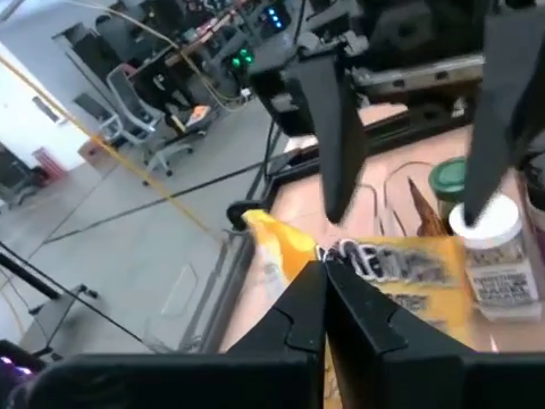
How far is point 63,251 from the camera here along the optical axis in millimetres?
3914

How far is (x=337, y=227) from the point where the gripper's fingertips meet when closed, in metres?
0.41

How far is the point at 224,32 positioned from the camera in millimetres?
4597

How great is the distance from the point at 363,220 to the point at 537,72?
1.230ft

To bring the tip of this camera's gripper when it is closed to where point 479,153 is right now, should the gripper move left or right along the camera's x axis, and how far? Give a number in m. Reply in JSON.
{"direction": "right", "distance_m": 0.056}

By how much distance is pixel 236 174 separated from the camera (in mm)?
3074

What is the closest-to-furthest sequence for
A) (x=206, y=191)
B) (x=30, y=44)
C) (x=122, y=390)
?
(x=122, y=390)
(x=206, y=191)
(x=30, y=44)

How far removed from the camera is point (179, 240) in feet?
8.98

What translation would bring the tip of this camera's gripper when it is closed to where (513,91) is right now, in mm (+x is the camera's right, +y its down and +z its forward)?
(68, -58, 12)

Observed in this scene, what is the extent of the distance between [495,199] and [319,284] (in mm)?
227

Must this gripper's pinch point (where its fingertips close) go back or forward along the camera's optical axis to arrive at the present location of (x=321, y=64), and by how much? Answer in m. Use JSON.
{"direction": "forward", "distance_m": 0.061}

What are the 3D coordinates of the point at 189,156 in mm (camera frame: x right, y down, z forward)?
(-922, -536, 4128)

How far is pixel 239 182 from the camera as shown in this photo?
2.95 m

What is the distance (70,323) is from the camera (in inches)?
106.45

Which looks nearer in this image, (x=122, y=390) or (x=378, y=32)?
(x=122, y=390)

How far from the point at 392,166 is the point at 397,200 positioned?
82 mm

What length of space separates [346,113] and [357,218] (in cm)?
34.7

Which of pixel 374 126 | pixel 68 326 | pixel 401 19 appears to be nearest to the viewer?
pixel 401 19

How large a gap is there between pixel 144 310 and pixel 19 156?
4462 mm

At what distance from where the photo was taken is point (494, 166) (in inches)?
4.66

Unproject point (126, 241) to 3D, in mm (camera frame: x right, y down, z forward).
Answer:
(-1267, 322, 3240)

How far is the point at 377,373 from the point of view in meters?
0.06

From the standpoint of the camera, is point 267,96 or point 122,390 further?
point 267,96

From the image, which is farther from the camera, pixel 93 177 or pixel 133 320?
pixel 93 177

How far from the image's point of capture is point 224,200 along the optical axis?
284.5 centimetres

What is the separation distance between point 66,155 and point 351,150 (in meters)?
6.25

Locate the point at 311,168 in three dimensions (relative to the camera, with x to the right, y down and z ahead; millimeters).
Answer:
(69, -62, 643)
